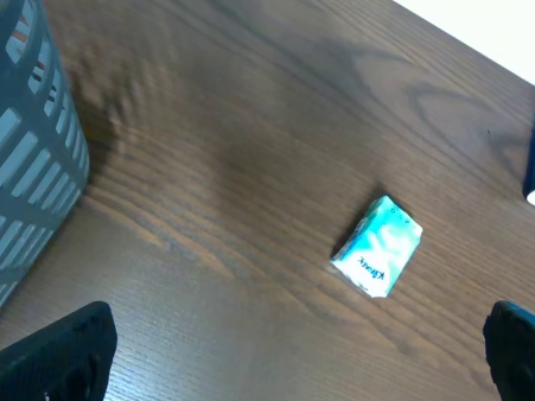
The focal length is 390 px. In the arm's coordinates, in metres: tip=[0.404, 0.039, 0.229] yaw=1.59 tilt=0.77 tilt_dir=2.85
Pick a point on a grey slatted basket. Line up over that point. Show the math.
Grey slatted basket: at (0, 141)
Where the gripper would land: (211, 302)
Error right in the image ~ -0.117 m
Error up in the image ~ 0.076 m
Image right, in the arm's axes = (cos(yaw), sin(yaw)) = (cos(1.59), sin(1.59)) = (-0.019, 1.000)
Image up, in the arm's axes = (-sin(yaw), cos(yaw)) = (-1.000, -0.019)
Move = error right * image right + error up * image up = -0.117 * (-0.019, 1.000) + 0.076 * (-1.000, -0.019) = (-0.074, -0.118) m
Goal = tip + move = (0.404, 0.039) + (-0.074, -0.118) = (0.330, -0.079) m
Distance to move = sqrt((-0.074)**2 + (-0.118)**2) = 0.139 m
Lined up before moving (within 0.02 m)? 0.139 >= 0.02, so no
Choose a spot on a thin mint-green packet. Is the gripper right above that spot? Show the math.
Thin mint-green packet: at (371, 258)
Where the gripper would land: (211, 302)
Error right in the image ~ 0.128 m
Error up in the image ~ 0.038 m
Image right, in the arm's axes = (cos(yaw), sin(yaw)) = (cos(1.59), sin(1.59)) = (-0.019, 1.000)
Image up, in the arm's axes = (-sin(yaw), cos(yaw)) = (-1.000, -0.019)
Move = error right * image right + error up * image up = 0.128 * (-0.019, 1.000) + 0.038 * (-1.000, -0.019) = (-0.040, 0.127) m
Goal = tip + move = (0.404, 0.039) + (-0.040, 0.127) = (0.364, 0.166) m
Distance to move = sqrt((-0.040)**2 + 0.127**2) = 0.133 m
Lined up (within 0.02 m)? 0.133 >= 0.02, so no
